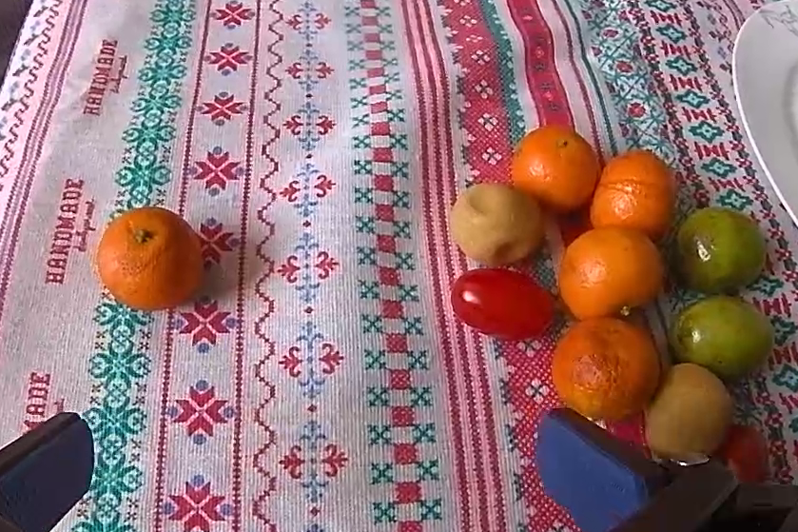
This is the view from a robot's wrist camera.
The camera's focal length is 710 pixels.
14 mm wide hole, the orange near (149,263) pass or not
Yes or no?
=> no
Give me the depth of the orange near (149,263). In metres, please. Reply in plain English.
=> The orange near (149,263) has a depth from the camera of 0.20 m.
